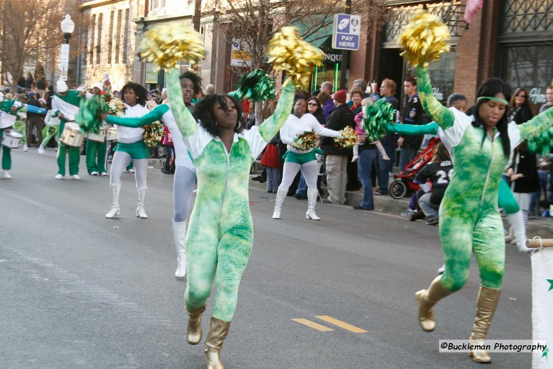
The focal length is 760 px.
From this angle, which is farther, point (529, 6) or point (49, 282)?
point (529, 6)

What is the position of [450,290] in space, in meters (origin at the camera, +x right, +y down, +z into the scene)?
(1.23, 0.74, 5.36)

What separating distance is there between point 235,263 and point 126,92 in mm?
6905

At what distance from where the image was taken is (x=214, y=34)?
3112cm

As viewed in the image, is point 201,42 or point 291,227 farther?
point 291,227

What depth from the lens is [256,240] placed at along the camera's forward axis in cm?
1023

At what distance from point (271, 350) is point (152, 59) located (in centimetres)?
216

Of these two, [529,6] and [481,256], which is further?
[529,6]

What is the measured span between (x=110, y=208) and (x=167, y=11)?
87.0 feet

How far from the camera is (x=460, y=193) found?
5340mm

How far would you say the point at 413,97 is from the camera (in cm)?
1420

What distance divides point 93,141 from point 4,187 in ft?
14.0

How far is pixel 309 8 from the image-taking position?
20.3 meters

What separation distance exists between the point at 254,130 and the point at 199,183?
1.81 ft

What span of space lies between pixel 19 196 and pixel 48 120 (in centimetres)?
1094

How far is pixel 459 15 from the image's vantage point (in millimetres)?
18688

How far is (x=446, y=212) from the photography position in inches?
212

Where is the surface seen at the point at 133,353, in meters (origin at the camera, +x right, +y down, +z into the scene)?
(-0.97, 1.14, 5.14)

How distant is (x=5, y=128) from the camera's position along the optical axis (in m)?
16.0

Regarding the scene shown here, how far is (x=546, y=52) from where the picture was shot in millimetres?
16875

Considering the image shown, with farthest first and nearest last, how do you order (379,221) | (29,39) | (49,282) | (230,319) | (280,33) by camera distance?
(29,39)
(379,221)
(49,282)
(280,33)
(230,319)

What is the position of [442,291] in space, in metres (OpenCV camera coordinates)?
(1.18, 0.76, 5.43)

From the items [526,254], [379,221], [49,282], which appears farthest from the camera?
[379,221]
